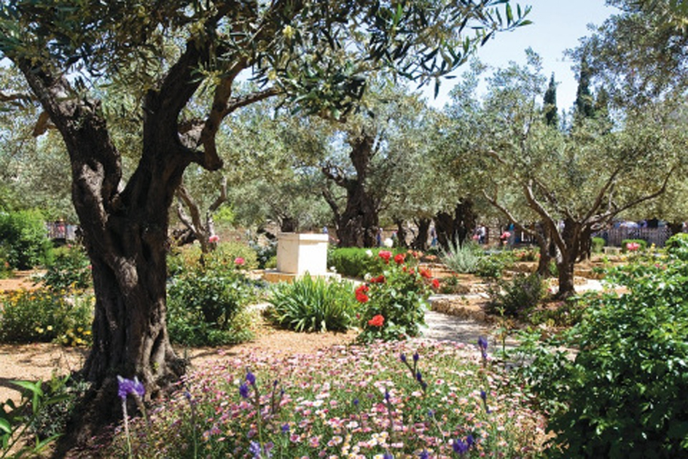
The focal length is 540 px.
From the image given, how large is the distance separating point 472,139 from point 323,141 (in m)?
8.47

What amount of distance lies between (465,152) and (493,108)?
1128 mm

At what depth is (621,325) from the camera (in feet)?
9.00

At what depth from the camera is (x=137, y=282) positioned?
4688 millimetres

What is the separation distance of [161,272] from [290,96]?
249cm

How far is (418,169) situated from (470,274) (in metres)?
5.16

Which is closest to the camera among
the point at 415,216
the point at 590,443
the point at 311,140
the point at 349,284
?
the point at 590,443

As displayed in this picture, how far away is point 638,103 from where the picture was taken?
384 inches

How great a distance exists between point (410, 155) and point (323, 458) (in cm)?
1887

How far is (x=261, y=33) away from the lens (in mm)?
4023

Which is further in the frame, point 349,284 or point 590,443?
point 349,284

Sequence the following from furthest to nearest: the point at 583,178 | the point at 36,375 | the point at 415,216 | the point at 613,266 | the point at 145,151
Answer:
the point at 415,216 → the point at 583,178 → the point at 36,375 → the point at 145,151 → the point at 613,266

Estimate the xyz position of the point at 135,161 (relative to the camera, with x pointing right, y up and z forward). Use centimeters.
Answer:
(-543, 176, 1402)

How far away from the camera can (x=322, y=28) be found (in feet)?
11.4

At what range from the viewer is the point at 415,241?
116 ft

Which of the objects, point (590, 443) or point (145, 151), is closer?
point (590, 443)

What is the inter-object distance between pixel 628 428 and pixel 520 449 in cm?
100

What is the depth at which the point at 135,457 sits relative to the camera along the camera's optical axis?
12.2 ft

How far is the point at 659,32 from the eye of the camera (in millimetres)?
7777

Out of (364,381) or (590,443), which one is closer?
(590,443)

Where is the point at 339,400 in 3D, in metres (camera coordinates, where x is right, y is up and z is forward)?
(-0.03, -1.16, 3.66)

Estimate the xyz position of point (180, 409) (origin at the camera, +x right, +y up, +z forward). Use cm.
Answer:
(-119, -131, 393)

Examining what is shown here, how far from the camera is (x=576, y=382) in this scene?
258 centimetres
